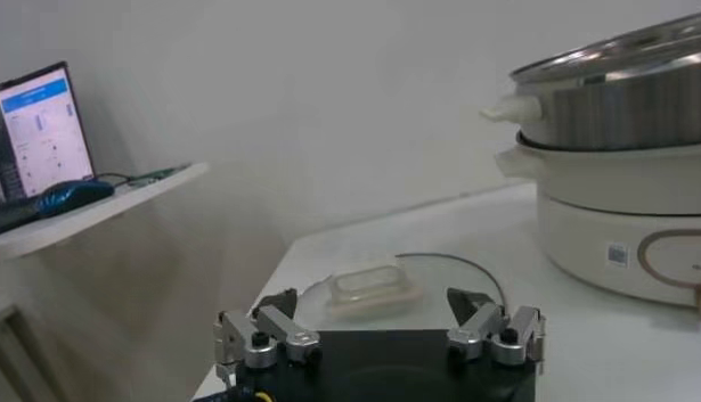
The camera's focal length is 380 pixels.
Question: Distance of the point at (408, 318) from the lens?
Answer: 16.4 in

Question: How far from the camera would you say the point at (148, 103) is?
Answer: 31.2 in

Question: For this image, is the camera closer to the point at (42, 276) or not, when compared with the point at (633, 48)? Write 1 for yes and 0 for no.
Answer: 0

Question: Where along the depth axis is the point at (563, 84), counting from the camera?
Answer: 12.5 in

Question: From the point at (563, 84), how far is the point at (140, 95)?
Answer: 31.1 in

Question: Give me the range from the camera to the point at (53, 112).
Answer: 29.6 in

Question: Need depth of the point at (140, 95) from the camera.
Answer: 31.1 in

